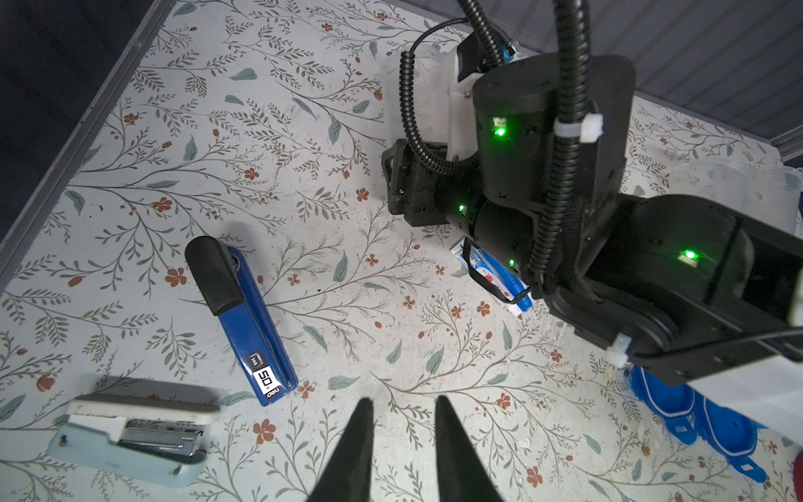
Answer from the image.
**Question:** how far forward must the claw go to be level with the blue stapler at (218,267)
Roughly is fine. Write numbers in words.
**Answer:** fourteen centimetres

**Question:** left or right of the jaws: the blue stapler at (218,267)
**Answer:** left

